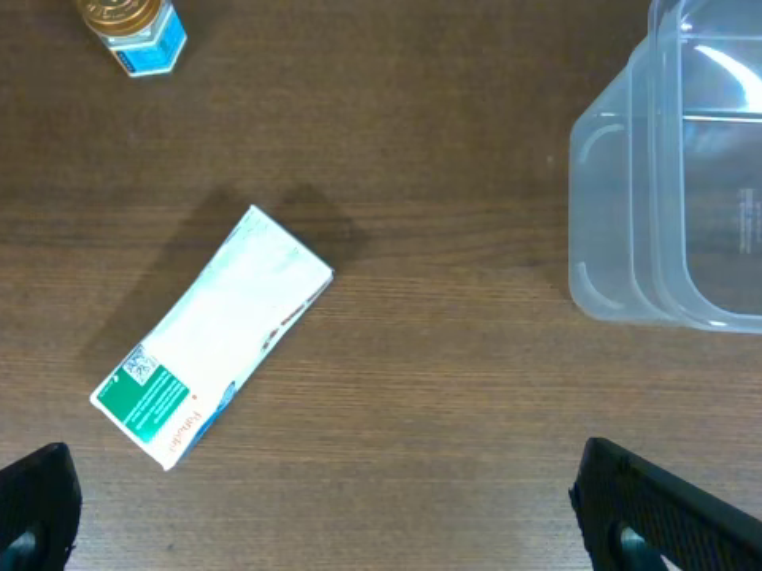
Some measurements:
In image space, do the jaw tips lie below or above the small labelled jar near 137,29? Below
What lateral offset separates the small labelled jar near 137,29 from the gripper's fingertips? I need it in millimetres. Left by 94 millimetres
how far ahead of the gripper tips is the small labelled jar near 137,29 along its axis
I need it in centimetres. 21.0 centimetres
